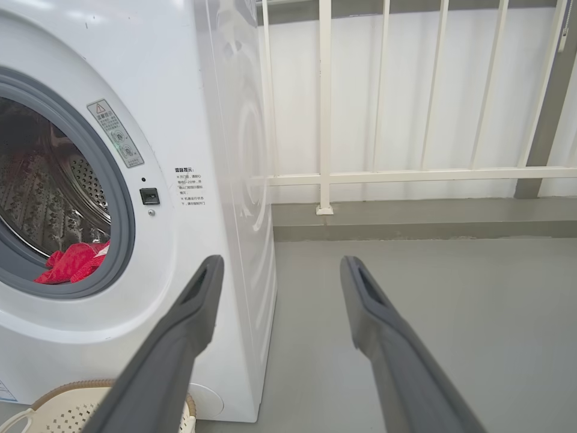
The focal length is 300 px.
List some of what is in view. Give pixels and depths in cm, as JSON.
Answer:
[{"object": "low grey kerb", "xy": [429, 220], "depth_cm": 122.9}, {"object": "white barred railing", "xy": [429, 175], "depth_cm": 128.1}, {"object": "white wall", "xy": [405, 91], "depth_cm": 122.0}]

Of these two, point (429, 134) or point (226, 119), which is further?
point (429, 134)

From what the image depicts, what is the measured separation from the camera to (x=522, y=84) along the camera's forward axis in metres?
1.185

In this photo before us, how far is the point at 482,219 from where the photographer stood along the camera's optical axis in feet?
3.981

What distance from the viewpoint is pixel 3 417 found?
1.809ft

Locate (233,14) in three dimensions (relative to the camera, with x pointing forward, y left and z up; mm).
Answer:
(422, 77, 280)

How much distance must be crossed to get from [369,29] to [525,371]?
3.886 ft

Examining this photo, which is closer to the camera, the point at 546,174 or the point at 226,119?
the point at 226,119

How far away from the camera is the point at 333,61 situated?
1.204 metres

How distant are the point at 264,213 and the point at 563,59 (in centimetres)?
129.4

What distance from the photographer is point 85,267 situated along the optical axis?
18.01 inches

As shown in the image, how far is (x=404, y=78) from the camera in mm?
1203

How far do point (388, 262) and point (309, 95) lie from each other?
0.731m

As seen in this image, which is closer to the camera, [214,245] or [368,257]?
[214,245]

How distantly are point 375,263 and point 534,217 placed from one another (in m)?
0.701

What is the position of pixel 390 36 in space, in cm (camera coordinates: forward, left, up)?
(116.0, -37.8, 66.9)

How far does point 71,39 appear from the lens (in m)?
0.296

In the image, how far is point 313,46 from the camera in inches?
46.39
